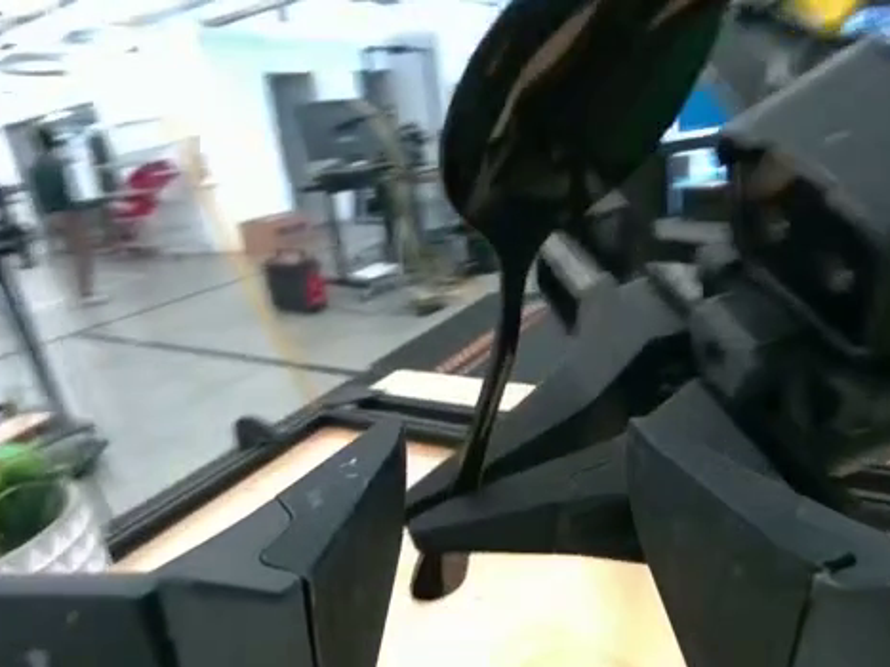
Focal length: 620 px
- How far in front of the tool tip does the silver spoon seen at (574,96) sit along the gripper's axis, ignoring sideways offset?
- 28 mm
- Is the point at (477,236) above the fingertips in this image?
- yes
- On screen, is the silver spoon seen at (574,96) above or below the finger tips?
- above
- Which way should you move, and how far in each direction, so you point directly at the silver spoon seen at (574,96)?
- 11 mm to the right and 60 mm up
